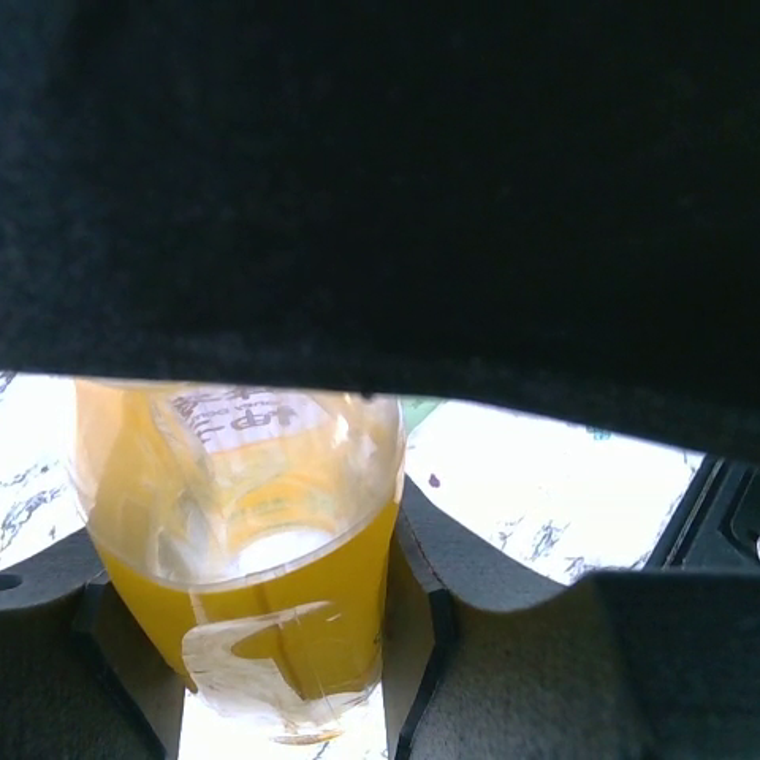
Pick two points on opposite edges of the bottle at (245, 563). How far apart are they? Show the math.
Physical size ≈ 4.2 cm
Edge pixels: (100, 554), (385, 572)
Size in pixels = √((385 − 100)² + (572 − 554)²) = 286 px
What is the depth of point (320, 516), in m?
0.082
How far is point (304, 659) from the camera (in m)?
0.097
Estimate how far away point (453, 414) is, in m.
0.411
